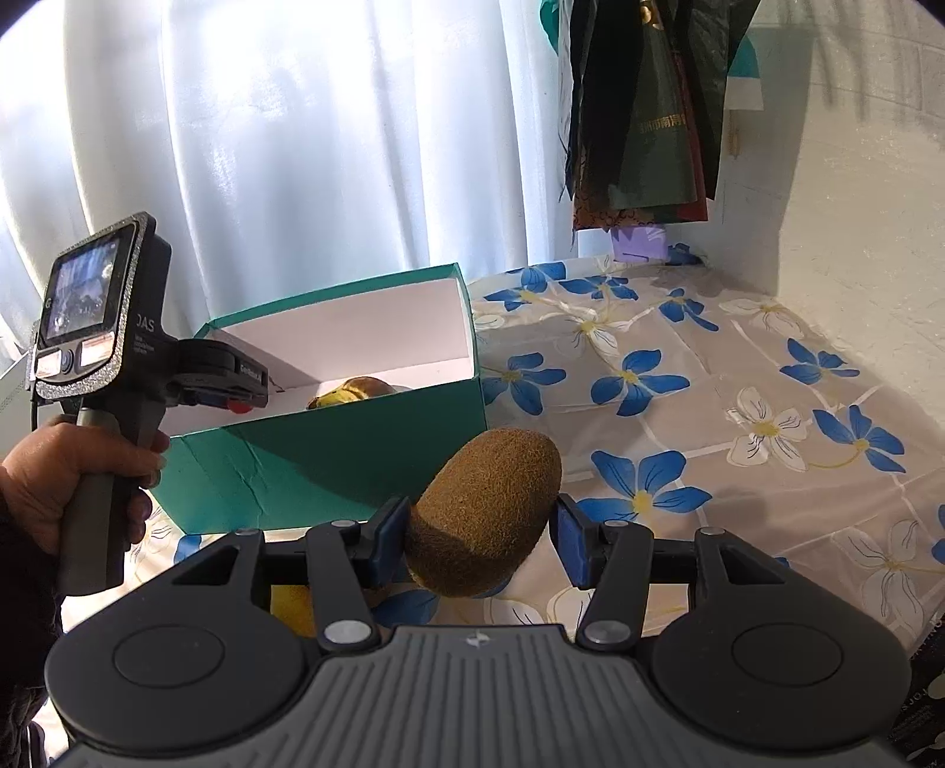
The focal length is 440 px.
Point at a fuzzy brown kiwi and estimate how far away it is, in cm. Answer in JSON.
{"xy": [485, 514], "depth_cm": 11.5}
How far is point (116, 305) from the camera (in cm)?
13.1
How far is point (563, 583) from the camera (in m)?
0.261
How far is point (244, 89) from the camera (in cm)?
41.0
